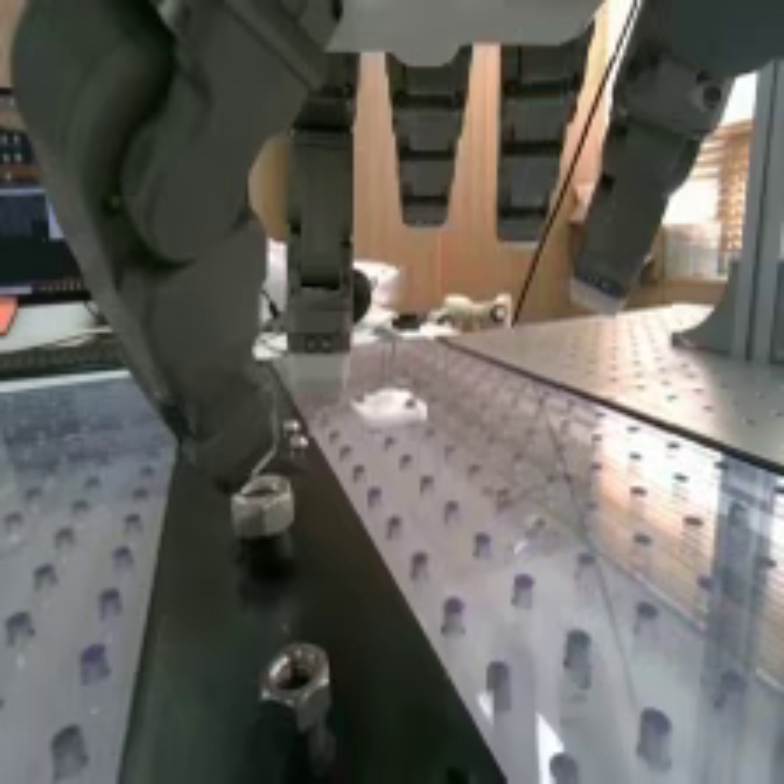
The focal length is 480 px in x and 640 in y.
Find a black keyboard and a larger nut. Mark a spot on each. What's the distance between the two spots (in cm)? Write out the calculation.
Black keyboard: pixel (106, 351), depth ~ 87.7 cm
Larger nut: pixel (295, 680), depth ~ 9.5 cm
Difference across the image ~ 52.4 cm
Depth difference = 87.7 - 9.5 = 78.2 cm
Total distance = sqrt(difference across the image**2 + depth difference**2) = sqrt(52.4**2 + 78.2**2) = 94.1 cm
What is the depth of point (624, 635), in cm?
12.8
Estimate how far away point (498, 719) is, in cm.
10.8
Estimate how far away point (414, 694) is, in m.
0.106
